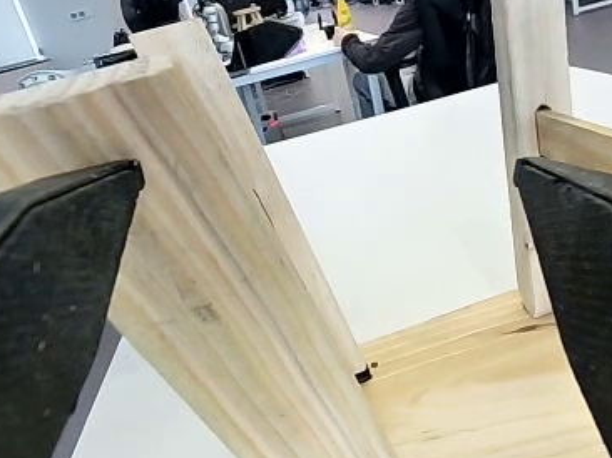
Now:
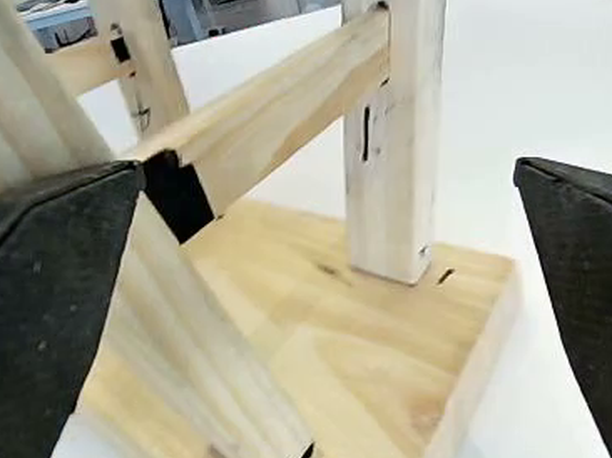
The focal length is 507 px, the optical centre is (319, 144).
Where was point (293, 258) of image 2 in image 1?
[502, 388]
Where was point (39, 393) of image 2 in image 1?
on the gripper
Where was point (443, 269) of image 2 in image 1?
out of view
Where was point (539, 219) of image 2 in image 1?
on the gripper
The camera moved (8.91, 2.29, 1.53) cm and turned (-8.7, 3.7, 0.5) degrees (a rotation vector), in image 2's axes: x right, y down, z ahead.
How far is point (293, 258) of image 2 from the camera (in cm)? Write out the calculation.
In image 1: (502, 388)
Lens distortion: small
With the camera's turn undone = (502, 388) rotated by (8.7, -3.7, -0.5) degrees = (458, 294)
Parallax in x = 458 - 293 = 165 px
Pixels from centre = 458 - 319 = 139 px
Depth = (focal length × move right - pixels from centre × move ahead) / parallax = (507 × 8.91 - 139 × 1.53) / 165 = (4517.37 - 212.67) / 165 = 4304.7 / 165 = 26.1 cm
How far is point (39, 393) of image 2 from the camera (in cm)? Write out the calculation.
In image 1: it moves with the camera, so can't triangulate
Estimated depth ≈ 6.8 cm
